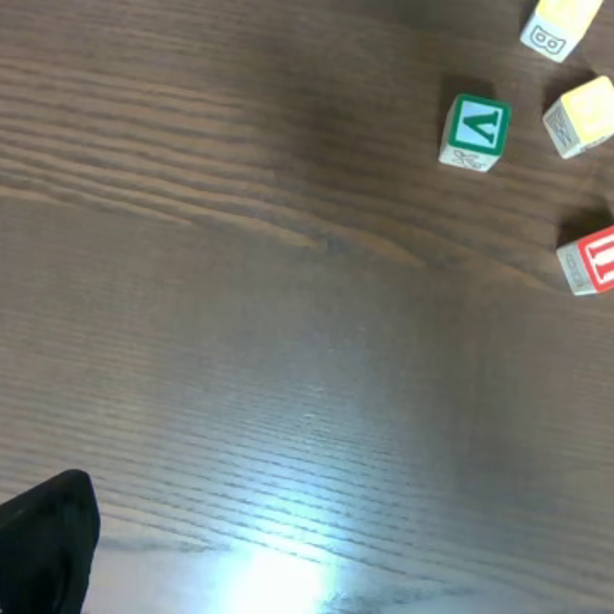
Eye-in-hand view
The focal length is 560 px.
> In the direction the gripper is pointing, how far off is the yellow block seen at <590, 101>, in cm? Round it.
Approx. 25 cm.
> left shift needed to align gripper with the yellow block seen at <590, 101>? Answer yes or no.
No.
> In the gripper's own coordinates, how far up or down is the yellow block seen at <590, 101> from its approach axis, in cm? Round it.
Up: 4 cm.
